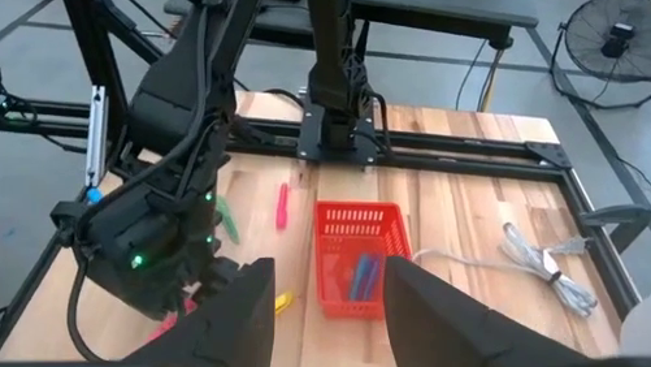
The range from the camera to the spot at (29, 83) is 2.216 m.
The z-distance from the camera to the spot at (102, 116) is 0.630 m.
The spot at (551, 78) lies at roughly 2.724 m from the camera.
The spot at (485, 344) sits 0.064 m from the camera.
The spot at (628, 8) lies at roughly 2.391 m from the camera.
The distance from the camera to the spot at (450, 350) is 0.071 m.
